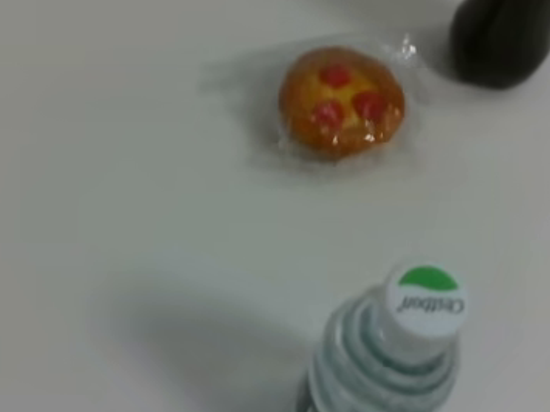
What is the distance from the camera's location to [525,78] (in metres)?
0.567

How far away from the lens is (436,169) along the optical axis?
538mm

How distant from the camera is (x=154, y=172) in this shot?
0.516 meters

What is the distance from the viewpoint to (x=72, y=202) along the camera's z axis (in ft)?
1.645

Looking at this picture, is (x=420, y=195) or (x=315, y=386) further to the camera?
(x=420, y=195)

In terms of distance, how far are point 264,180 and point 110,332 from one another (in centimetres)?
12.0

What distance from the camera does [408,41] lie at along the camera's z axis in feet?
1.919

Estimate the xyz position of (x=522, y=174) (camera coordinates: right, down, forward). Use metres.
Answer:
(0.144, -0.018, 0.545)

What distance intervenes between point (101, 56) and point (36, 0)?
0.055 metres

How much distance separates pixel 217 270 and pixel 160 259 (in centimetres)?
3.0

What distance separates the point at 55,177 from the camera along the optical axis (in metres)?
0.507

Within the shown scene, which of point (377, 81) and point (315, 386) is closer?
point (315, 386)

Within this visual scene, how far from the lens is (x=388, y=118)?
507 millimetres

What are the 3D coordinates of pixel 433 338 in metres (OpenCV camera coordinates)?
(0.052, 0.044, 0.307)

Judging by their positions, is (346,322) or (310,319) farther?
(310,319)

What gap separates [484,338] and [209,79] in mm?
214

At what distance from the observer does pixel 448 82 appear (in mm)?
571
